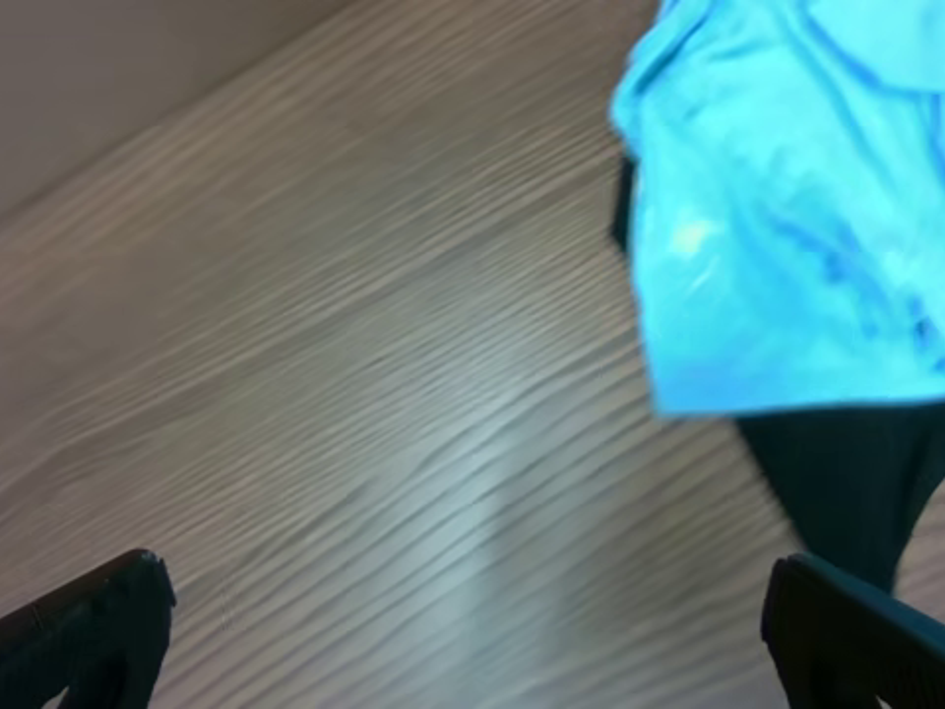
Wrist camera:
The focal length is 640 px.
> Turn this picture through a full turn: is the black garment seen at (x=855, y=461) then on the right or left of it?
Right.
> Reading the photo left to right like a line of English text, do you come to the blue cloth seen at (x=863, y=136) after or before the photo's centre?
After.
